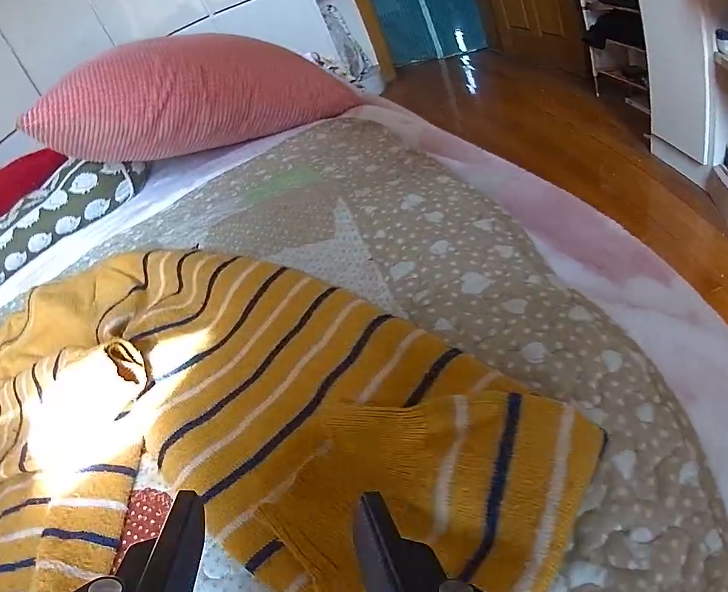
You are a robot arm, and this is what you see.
> Which is closest to the camera between pixel [301, 42] and pixel [37, 456]? Reply in plain English.
Of pixel [37, 456] and pixel [301, 42], the one nearer the lens is pixel [37, 456].
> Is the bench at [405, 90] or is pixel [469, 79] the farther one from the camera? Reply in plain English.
I'd need a view that shows the bench, and this one doesn't.
> Is the wooden floor at [567, 116] less than 80 cm away from where the picture was taken? Return a boolean.
false
